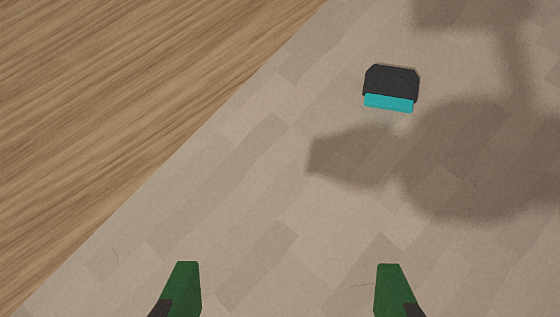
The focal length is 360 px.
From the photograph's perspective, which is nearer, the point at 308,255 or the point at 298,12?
the point at 308,255

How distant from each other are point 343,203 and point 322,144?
4.4cm

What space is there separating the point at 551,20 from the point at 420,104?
4.93 inches

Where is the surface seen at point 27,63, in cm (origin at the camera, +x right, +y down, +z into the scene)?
(-20.4, -7.7, 29.3)

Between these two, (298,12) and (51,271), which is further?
(298,12)

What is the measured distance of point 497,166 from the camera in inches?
9.59

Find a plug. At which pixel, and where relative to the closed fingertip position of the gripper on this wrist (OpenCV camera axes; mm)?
(391, 88), offset (76, -93, 134)

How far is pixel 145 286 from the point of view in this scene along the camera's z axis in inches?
9.19

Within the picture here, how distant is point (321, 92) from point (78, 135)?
0.603ft

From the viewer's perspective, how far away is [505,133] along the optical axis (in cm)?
25.0

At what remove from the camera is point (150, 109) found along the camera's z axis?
27.3 cm

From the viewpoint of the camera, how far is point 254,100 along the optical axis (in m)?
0.27

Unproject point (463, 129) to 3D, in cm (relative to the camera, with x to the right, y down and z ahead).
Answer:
(12.8, -2.1, 25.3)

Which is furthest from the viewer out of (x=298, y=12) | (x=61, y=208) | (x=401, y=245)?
(x=298, y=12)

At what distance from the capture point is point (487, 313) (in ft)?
0.71

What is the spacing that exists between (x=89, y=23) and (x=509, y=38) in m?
0.33

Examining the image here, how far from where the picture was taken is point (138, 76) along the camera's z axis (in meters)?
0.28

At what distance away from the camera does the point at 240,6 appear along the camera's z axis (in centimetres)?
29.7
